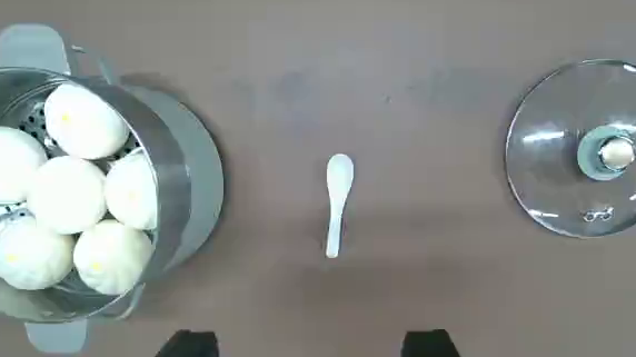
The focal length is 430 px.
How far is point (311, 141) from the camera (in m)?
0.583
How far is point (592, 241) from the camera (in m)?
0.597
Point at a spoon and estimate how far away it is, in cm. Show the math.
Location: (338, 194)
Opposite edges: (339, 254), (340, 154)
Apparent size = sqrt((340 - 339)**2 + (254 - 154)**2) = 100 px
True size ~ 14.0 cm
Distance = focal length * true size / apparent size = 430 * 14.0 / 100 = 60.2 cm
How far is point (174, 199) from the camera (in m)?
0.430
